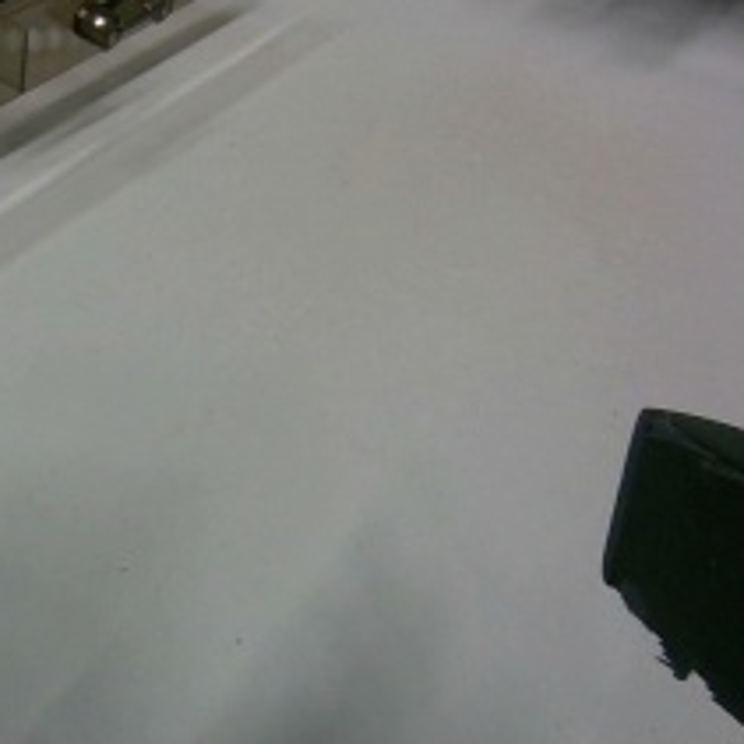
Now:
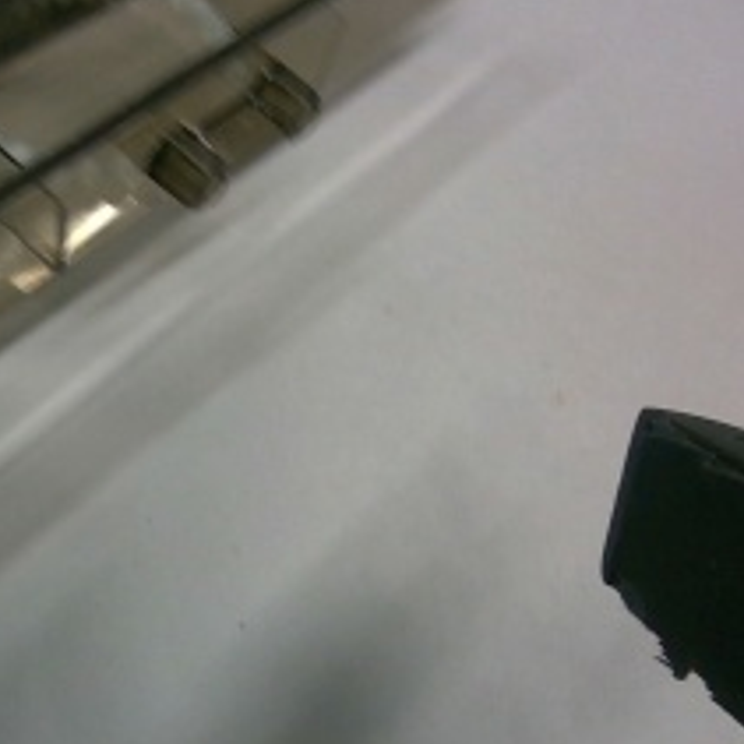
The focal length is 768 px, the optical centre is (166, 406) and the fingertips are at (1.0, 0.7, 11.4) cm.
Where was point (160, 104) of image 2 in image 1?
out of view
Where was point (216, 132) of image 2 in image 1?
[112, 8]
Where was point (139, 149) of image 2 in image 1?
[65, 15]
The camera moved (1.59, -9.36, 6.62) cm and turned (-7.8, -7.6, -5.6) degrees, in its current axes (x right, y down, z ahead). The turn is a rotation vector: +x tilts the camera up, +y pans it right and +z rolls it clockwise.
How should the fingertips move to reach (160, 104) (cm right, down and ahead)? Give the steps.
Same point in image 1: out of view, so can't triangulate
Depth ≈ 11.9 cm
Right of the camera = (x - centre x) · depth / focal length = (160 - 166) · 11.9 / 768 = -0.1 cm
Down from the camera = (y - centre y) · depth / focal length = (104 - 406) · 11.9 / 768 = -4.7 cm
Offset = (right, down, depth) - fingertips = (-0.1, -4.7, 11.9) - (1.0, 0.7, 11.4) = (-1.1, -5.4, 0.5) cm
Is that point where the fingertips would close? no
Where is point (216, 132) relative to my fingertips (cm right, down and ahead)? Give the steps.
Same point in image 1: (112, 8)
Lens distortion: small
Corrected for the turn = (112, 8) rotated by (7.8, 7.6, 5.6) degrees = (262, -136)
Shift in y = -136 - 132 = -268 px
Pixels from centre = -136 - 406 = -542 px
Depth = (focal length · move down - pixels from centre · move ahead) / shift = (768 · (-9.36) - (-542) · 6.62) / (-268) = (-7188.48 - (-3588.04)) / (-268) = -3600.44 / (-268) = 13.4 cm
Right of the camera = (x - centre x) · depth / focal length = (216 - 166) · 13.4 / 768 = 0.9 cm
Down from the camera = (y - centre y) · depth / focal length = (132 - 406) · 13.4 / 768 = -4.8 cm
Offset = (right, down, depth) - fingertips = (0.9, -4.8, 13.4) - (1.0, 0.7, 11.4) = (-0.1, -5.5, 2.0) cm
Is that point where the fingertips would close? no
